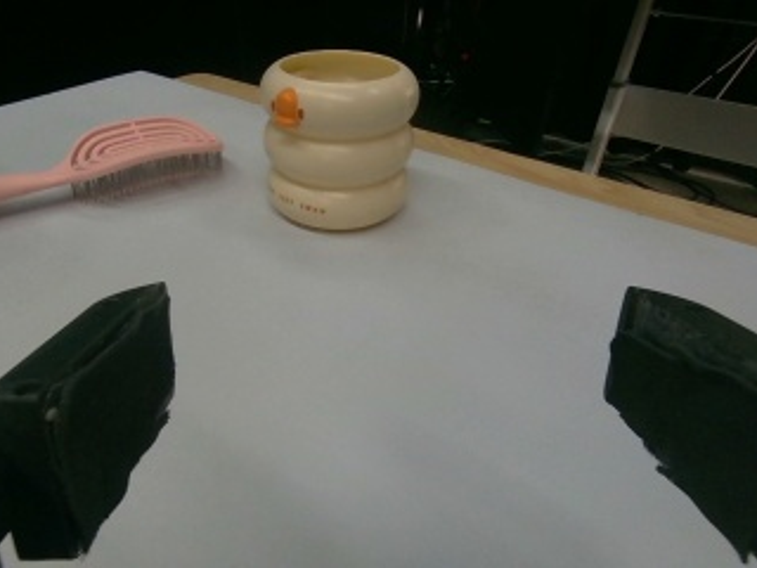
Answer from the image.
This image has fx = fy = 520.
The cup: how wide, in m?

0.097 m.

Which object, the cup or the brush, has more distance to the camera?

The brush.

